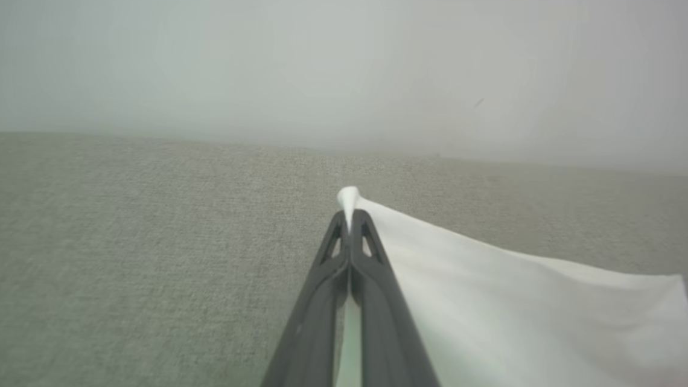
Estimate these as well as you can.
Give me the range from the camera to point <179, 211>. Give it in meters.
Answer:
0.168 meters.
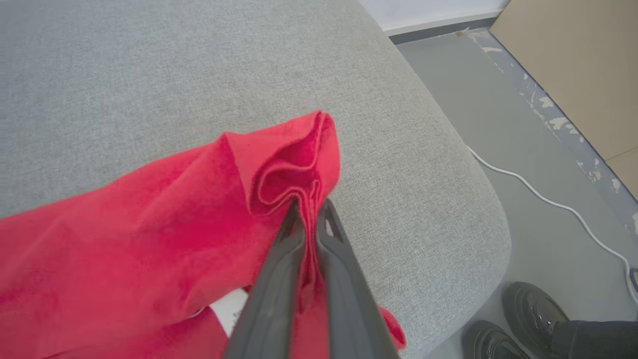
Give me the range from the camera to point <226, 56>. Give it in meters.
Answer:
0.222 meters.
